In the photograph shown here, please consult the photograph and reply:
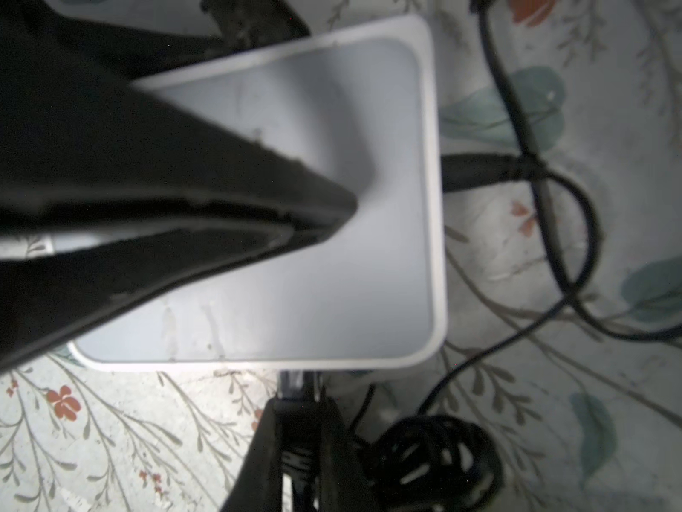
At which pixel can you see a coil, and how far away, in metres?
[434, 461], 0.075 metres

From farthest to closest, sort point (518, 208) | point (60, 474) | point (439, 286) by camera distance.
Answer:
point (60, 474) > point (518, 208) > point (439, 286)

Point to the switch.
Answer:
(350, 288)

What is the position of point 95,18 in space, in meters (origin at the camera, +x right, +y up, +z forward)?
(-0.078, 0.071, 0.080)

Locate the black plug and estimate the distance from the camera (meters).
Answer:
[296,382], 0.078 meters

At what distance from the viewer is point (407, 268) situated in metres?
0.064

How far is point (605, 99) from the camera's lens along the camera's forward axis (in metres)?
0.079

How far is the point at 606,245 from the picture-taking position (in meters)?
0.085

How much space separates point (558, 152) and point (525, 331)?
0.046 m

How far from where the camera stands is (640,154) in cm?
8.1

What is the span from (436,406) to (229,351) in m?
0.066

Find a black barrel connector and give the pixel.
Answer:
(478, 170)

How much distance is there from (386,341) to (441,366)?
34mm

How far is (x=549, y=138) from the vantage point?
8.1cm

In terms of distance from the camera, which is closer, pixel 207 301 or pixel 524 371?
pixel 207 301

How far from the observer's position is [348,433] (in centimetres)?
8.0

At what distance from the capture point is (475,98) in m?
0.080

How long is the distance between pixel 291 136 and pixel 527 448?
4.23 inches

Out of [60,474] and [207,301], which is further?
[60,474]

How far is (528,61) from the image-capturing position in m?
0.078

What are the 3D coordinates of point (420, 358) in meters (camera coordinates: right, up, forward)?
(0.017, -0.021, 0.068)
